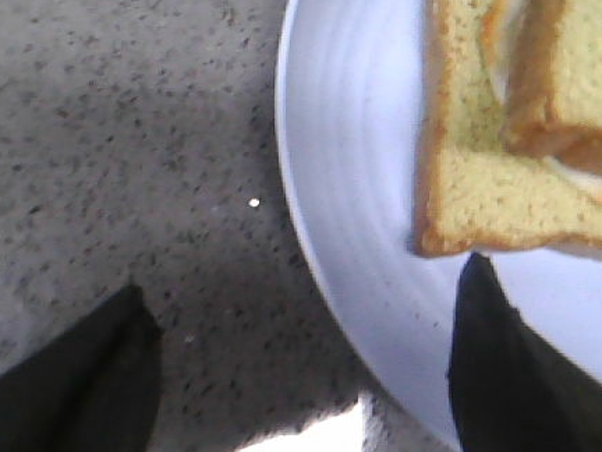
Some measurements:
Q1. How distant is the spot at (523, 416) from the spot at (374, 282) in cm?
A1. 11.6 cm

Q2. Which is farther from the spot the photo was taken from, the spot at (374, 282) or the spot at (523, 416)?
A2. the spot at (374, 282)

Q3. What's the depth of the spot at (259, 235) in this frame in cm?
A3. 21.3 cm

